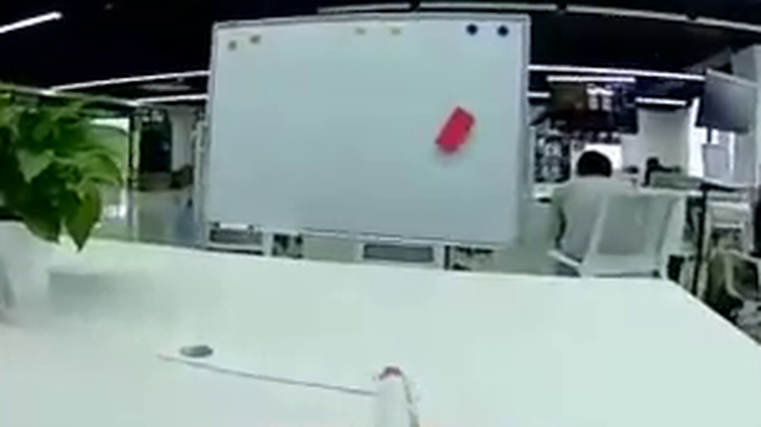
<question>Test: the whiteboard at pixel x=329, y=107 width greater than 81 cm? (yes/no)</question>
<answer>no</answer>
